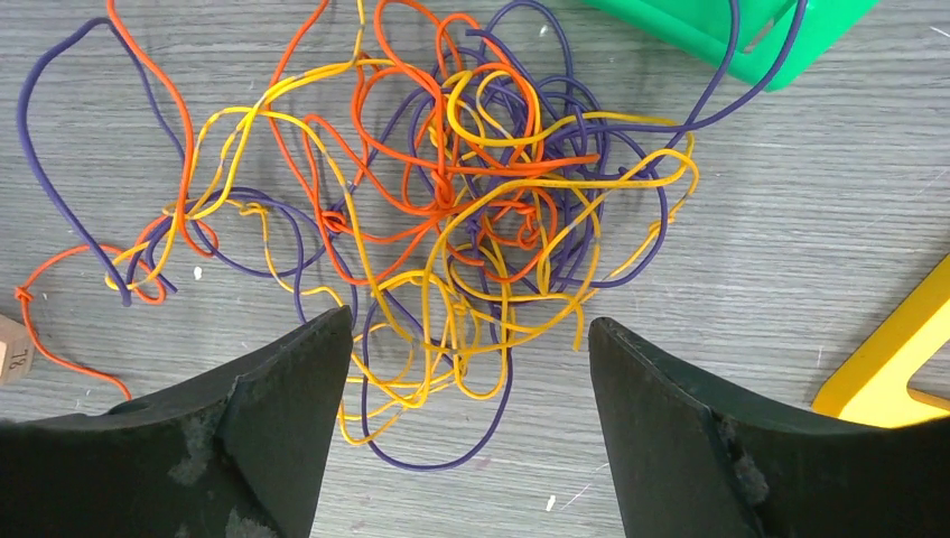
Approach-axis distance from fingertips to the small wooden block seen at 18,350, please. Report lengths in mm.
roughly 30 mm
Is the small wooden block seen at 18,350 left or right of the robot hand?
left
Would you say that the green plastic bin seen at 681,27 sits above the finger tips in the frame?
yes
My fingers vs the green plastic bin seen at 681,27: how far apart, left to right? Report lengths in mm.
59 mm to the right
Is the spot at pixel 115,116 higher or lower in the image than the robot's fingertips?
higher
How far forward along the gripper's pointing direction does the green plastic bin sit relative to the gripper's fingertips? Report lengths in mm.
roughly 55 mm
